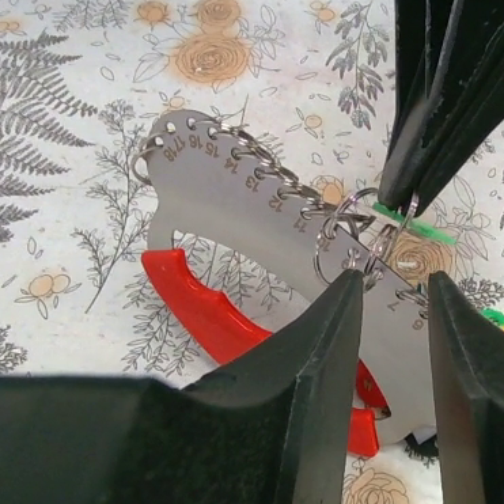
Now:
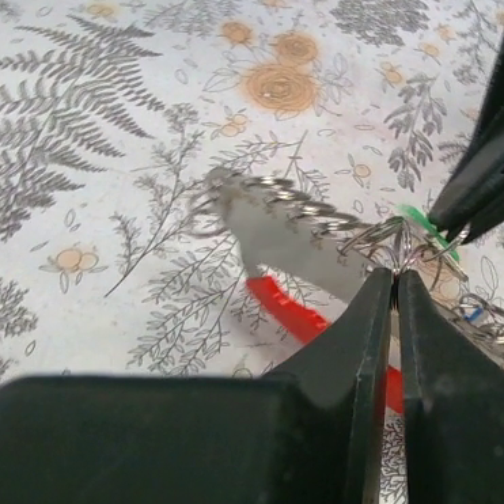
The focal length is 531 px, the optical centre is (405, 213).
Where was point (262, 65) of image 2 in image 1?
[187, 39]
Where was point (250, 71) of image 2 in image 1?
[176, 49]
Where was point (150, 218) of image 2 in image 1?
[110, 225]
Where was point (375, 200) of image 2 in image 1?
[333, 148]
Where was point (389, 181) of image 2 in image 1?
[343, 125]
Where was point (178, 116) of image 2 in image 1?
[114, 115]
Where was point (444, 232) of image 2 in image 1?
moved
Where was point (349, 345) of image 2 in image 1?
on the gripper
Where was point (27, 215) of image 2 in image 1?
out of view
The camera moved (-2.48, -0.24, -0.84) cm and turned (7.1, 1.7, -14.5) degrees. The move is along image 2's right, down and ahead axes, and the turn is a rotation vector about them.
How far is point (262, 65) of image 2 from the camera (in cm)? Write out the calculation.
Match in image 1: (187, 39)
Lens distortion: small
With the camera's turn undone = (187, 39) rotated by (-7.1, -1.7, 14.5) degrees = (218, 58)
Shift in x = 218 - 262 = -44 px
Pixels from centre = 218 - 405 = -187 px
Depth = (focal length × move right - pixels from centre × move ahead) / shift = (531 × (-2.48) - (-187) × (-0.84)) / (-44) = (-1316.88 - 157.08) / (-44) = -1473.96 / (-44) = 33.5 cm
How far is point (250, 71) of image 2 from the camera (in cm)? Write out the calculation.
Match in image 1: (176, 49)
Lens distortion: small
With the camera's turn undone = (176, 49) rotated by (-7.1, -1.7, 14.5) degrees = (205, 65)
Shift in x = 205 - 250 = -45 px
Pixels from centre = 205 - 405 = -200 px
Depth = (focal length × move right - pixels from centre × move ahead) / shift = (531 × (-2.48) - (-200) × (-0.84)) / (-45) = (-1316.88 - 168) / (-45) = -1484.88 / (-45) = 33.0 cm
